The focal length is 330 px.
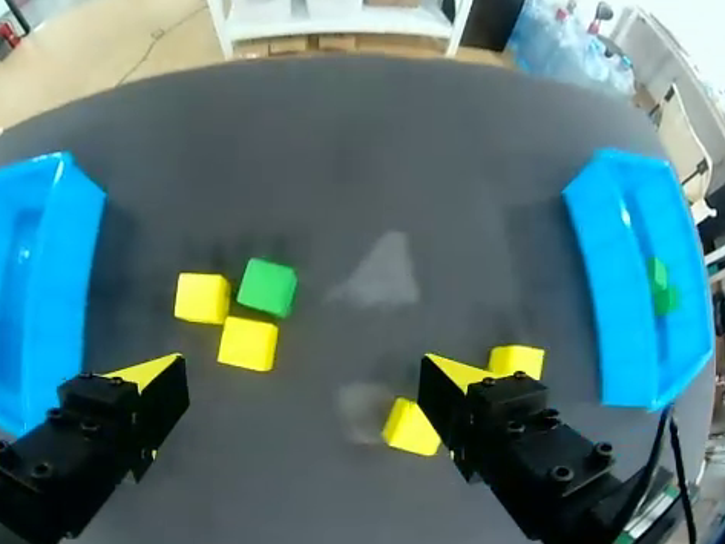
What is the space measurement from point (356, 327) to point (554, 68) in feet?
5.394

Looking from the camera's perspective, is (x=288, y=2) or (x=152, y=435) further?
(x=288, y=2)

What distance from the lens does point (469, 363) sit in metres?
0.224

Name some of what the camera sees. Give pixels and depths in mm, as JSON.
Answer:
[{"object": "green cube", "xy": [269, 288], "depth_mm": 195}, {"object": "counter", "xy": [353, 167], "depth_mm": 256}]

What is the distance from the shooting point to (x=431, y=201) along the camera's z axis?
255 millimetres

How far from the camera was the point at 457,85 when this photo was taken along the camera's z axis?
298mm

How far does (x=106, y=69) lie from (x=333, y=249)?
1931mm

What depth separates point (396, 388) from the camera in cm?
21.5

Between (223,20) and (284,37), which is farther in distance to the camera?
(284,37)

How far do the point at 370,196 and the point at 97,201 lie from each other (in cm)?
24.1

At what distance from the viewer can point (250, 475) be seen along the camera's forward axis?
187mm

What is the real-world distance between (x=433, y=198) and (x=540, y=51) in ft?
5.258

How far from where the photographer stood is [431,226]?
24.9 cm

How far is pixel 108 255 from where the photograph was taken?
0.213 meters

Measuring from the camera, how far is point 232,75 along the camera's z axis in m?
0.273

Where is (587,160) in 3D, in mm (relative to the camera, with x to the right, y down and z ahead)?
(270, -121, 296)

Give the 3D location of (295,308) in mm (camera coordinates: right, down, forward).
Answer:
(-46, 26, 222)
